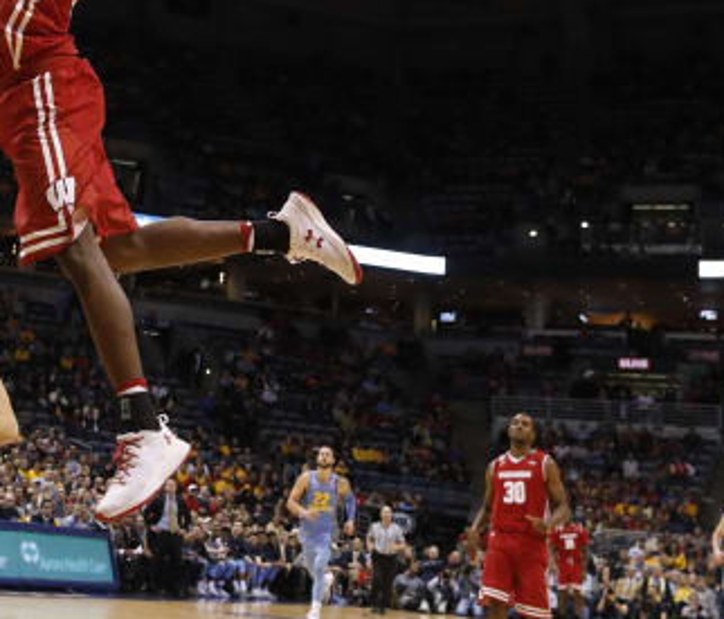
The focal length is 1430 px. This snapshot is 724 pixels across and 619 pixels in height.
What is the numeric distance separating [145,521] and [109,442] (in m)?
6.42

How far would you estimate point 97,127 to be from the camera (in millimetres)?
4493

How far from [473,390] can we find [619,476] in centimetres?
587

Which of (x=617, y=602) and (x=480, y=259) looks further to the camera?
(x=480, y=259)

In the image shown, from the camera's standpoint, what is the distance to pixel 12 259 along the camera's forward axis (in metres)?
33.1

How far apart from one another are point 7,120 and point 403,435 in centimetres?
2666

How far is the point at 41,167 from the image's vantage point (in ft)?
14.3

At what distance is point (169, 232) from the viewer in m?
4.68

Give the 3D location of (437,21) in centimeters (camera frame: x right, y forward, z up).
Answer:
(197, 3693, 752)

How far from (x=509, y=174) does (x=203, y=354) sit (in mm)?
8463

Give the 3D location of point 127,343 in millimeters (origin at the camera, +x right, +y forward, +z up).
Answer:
(-724, 4425, -102)

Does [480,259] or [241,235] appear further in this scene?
[480,259]

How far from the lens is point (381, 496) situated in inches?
1082

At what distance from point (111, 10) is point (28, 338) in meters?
10.1

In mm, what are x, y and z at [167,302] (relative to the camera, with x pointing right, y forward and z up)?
(-4380, 32282, 161)

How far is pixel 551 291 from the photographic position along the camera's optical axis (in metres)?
35.2

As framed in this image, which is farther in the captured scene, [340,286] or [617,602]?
[340,286]

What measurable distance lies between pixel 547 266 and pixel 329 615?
48.8 feet

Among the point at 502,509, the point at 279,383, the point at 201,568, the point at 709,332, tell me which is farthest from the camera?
the point at 709,332

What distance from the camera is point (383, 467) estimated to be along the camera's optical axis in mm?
29435

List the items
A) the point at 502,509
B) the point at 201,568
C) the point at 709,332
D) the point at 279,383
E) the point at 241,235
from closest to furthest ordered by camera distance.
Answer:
the point at 241,235 → the point at 502,509 → the point at 201,568 → the point at 279,383 → the point at 709,332

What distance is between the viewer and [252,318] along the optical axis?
3331 cm

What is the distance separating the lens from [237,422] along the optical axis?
28579 millimetres
